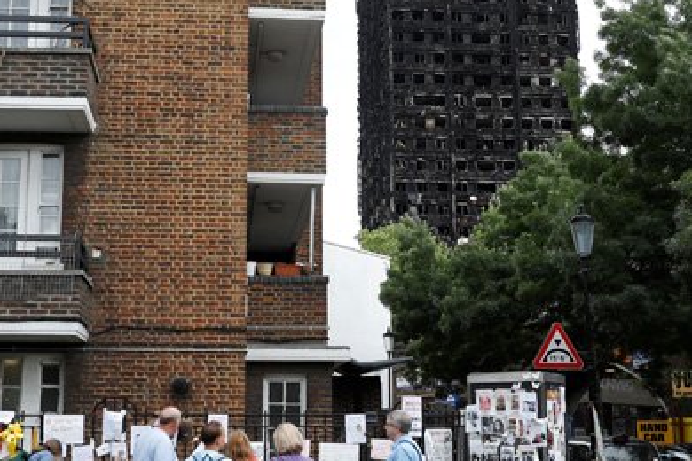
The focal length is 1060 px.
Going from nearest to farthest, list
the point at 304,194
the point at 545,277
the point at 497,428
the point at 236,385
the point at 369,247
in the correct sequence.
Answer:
the point at 497,428 → the point at 236,385 → the point at 304,194 → the point at 545,277 → the point at 369,247

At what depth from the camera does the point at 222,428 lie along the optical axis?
29.2 feet

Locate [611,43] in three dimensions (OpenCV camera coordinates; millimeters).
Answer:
(5614, -3969, 22924)

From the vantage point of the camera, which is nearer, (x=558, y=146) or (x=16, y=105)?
(x=16, y=105)

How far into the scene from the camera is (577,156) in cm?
2479

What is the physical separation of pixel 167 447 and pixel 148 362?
219 inches

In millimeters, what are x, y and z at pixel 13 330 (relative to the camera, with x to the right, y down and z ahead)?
(-4474, 1348, 14032)

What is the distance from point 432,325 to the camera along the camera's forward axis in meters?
32.6

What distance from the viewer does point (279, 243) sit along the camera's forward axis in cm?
2214

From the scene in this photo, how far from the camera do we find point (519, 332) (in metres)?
28.7

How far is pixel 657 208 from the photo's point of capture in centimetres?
2252

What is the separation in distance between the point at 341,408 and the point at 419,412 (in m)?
14.8

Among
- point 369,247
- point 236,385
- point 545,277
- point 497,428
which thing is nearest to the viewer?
point 497,428

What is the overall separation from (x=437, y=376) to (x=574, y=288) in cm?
1145

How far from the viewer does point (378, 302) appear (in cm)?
3492

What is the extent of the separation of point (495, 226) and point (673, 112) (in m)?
13.8

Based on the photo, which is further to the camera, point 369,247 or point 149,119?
point 369,247

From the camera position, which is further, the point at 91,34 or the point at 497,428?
the point at 91,34

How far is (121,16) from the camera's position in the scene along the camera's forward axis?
52.7 feet

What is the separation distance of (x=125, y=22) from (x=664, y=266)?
41.8 feet

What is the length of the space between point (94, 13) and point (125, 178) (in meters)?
2.60

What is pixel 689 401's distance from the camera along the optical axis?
42614mm

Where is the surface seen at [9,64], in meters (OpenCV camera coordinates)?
(-4.71, -2.32, 14.67)
